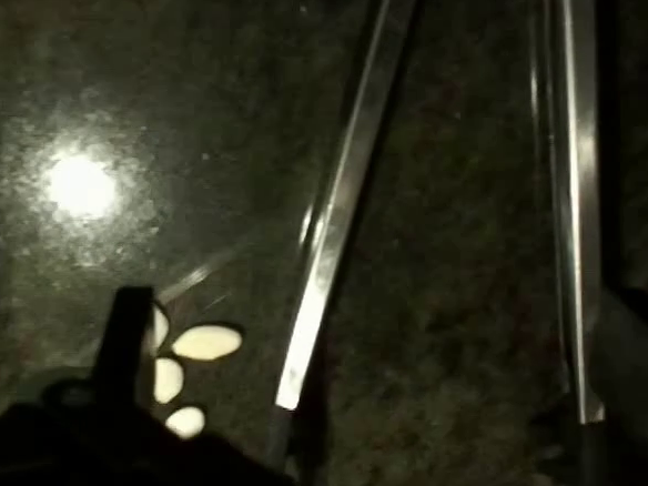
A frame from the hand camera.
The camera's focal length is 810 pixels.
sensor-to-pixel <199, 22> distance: 22 cm.
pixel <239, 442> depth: 30 cm.
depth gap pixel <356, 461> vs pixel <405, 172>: 6 cm.
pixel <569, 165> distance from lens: 24 cm.
